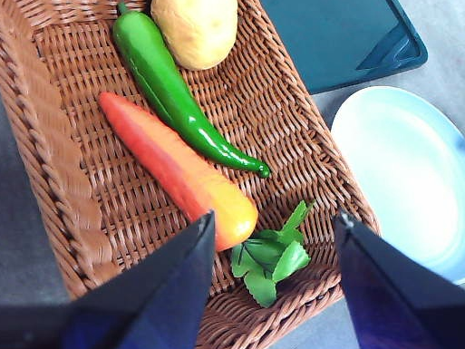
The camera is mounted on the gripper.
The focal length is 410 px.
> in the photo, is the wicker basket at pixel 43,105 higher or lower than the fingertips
The wicker basket at pixel 43,105 is higher in the photo.
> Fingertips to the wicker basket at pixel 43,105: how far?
Something like 7.2 in.
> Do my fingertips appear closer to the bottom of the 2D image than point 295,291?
No.
